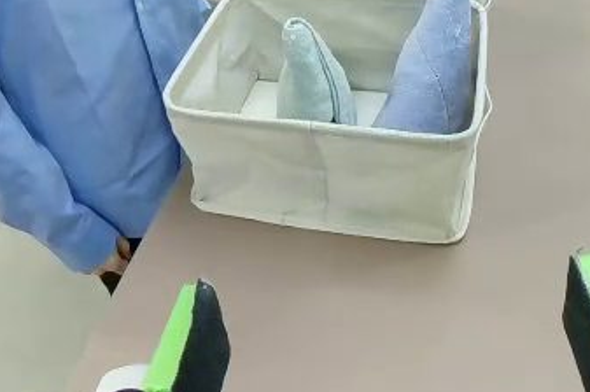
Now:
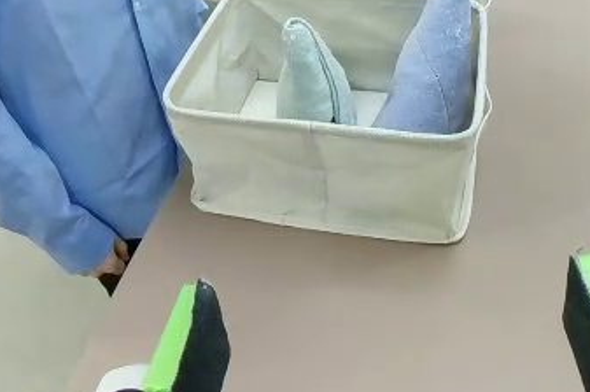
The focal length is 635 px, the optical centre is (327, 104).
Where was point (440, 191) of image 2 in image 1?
[440, 191]
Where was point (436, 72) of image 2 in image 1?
[436, 72]
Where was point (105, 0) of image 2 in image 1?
[106, 0]
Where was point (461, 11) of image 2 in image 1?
[461, 11]
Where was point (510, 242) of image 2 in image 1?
[510, 242]
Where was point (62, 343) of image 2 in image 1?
[62, 343]
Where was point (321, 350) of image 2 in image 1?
[321, 350]
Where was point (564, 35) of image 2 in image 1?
[564, 35]
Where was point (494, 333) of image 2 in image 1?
[494, 332]
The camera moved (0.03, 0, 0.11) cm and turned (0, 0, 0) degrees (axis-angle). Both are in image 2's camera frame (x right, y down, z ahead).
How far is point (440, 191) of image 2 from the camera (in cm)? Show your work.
Match in image 1: (440, 191)
Lens distortion: small
With the camera's turn undone = (440, 191) rotated by (0, 0, 0) degrees = (440, 191)
Disparity in x = 440 - 440 = 0 px, too small to triangulate
Depth ≈ 53.8 cm
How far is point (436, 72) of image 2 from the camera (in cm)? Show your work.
Match in image 1: (436, 72)
Lens distortion: small
With the camera's turn undone = (436, 72) rotated by (0, 0, 0) degrees = (436, 72)
Disparity in x = 436 - 436 = 0 px, too small to triangulate
Depth ≈ 58.3 cm
